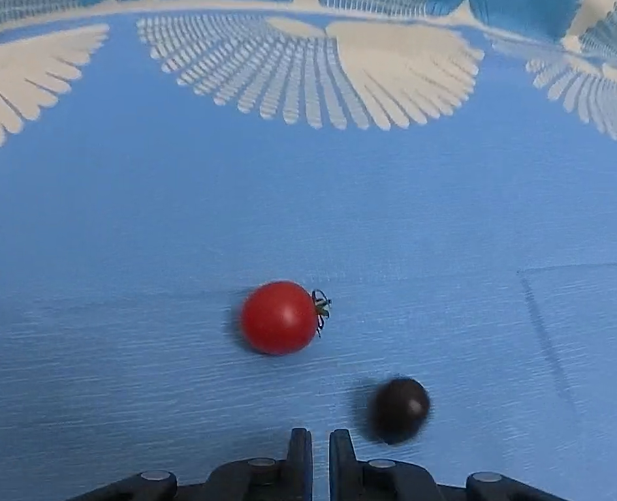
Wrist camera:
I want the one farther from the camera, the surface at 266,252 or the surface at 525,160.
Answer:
The surface at 525,160.
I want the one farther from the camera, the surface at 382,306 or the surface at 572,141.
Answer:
The surface at 572,141.
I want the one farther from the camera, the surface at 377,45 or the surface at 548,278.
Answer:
The surface at 377,45.
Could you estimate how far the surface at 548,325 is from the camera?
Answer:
23.3 cm.
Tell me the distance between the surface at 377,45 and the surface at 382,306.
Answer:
23.6 cm.
